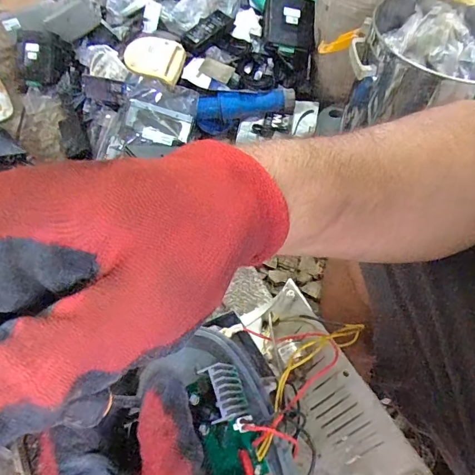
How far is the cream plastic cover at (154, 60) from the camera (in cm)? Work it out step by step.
Opposite edges: (126, 46), (183, 66)
Actual size ~ 15.3 cm
Apparent size = sqrt((183 - 126)**2 + (66 - 46)**2) = 60 px
Focal length ~ 390 px
Depth = focal length * actual size / apparent size = 390 * 15.3 / 60 = 99.5 cm
